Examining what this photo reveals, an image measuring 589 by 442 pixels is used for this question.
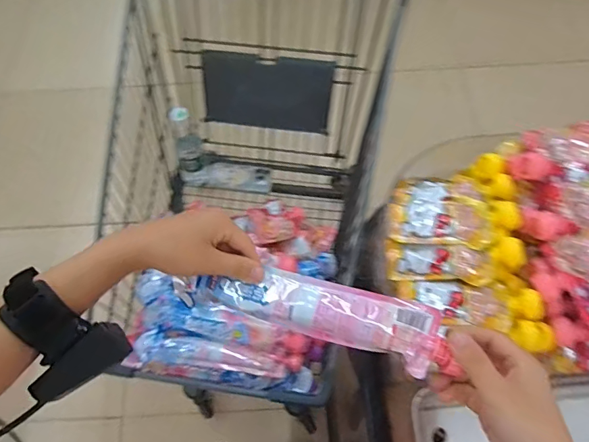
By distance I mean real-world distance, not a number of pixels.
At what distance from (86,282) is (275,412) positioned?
3.209 ft

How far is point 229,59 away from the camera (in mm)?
890

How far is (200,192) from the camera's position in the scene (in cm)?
104.2

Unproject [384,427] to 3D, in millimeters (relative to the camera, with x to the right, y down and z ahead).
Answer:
(114, 263, 572)

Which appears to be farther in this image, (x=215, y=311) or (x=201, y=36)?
(x=201, y=36)

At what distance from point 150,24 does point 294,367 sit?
0.686m

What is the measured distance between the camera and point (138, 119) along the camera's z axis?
0.799 m

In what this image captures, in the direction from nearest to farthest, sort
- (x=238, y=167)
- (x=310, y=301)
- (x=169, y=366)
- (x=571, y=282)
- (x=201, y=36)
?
(x=310, y=301), (x=571, y=282), (x=169, y=366), (x=201, y=36), (x=238, y=167)

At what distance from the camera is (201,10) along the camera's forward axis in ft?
2.707

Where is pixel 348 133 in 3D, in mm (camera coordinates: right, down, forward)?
(115, -189, 973)

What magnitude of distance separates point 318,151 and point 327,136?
43 mm

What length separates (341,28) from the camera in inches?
32.56

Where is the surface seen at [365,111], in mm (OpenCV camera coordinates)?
(145, -226, 937)

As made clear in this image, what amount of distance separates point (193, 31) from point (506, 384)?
0.791m

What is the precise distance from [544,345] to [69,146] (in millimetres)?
2030

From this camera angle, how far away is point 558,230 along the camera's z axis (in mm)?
514

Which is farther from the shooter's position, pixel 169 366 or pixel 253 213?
pixel 253 213

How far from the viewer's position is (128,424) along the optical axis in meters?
1.209

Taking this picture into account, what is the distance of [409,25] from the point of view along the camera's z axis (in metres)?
2.084

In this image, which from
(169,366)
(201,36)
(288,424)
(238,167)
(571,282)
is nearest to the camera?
(571,282)

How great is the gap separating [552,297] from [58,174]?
2.022m

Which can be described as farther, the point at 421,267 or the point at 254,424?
the point at 254,424

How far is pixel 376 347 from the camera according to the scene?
1.207 ft
